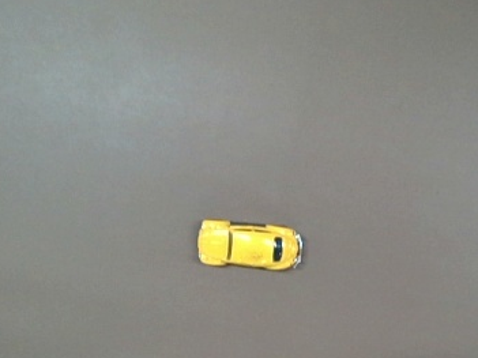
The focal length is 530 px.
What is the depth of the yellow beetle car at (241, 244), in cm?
54.5
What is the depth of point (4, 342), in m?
0.596
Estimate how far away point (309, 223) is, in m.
0.570
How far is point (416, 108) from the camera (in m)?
0.550
